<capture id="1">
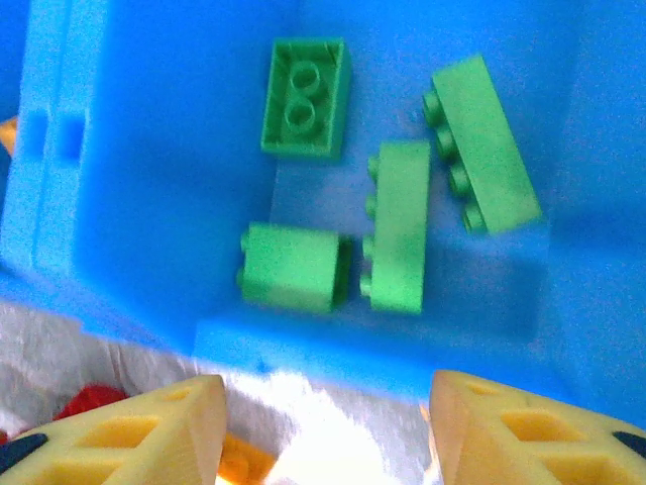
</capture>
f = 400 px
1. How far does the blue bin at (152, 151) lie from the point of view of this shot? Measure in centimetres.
11
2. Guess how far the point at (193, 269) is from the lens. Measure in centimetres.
14
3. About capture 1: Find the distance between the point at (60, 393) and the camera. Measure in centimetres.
23
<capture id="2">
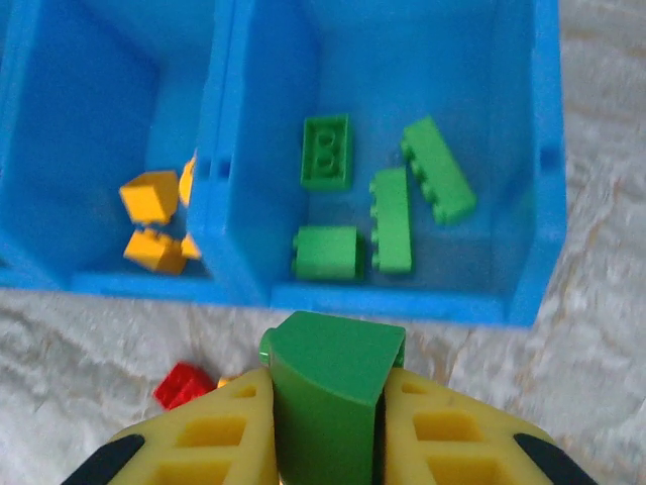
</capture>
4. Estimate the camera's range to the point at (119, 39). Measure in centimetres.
31
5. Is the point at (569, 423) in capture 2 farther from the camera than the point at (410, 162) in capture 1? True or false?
true
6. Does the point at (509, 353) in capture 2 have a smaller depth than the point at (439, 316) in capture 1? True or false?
false
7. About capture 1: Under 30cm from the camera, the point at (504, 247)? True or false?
true
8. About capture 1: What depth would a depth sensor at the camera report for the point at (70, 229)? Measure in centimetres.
9
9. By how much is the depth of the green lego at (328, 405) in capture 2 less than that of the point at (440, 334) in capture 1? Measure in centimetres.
10
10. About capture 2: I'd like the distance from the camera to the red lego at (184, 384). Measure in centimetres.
28
